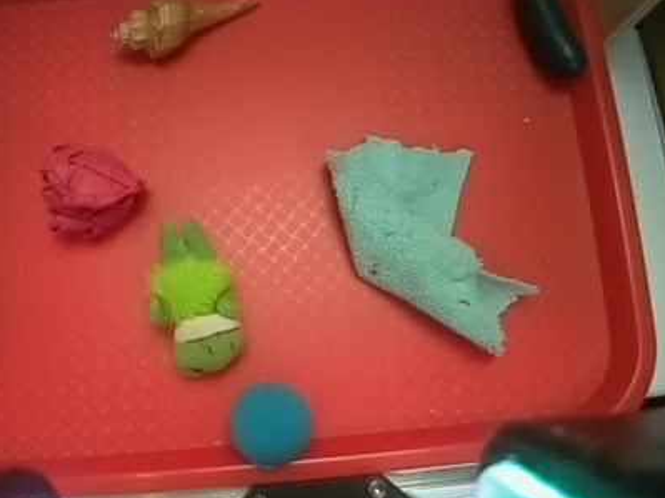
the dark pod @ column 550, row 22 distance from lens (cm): 32.4
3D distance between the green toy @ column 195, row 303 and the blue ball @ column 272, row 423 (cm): 7.0
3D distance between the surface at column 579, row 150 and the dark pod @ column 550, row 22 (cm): 7.3
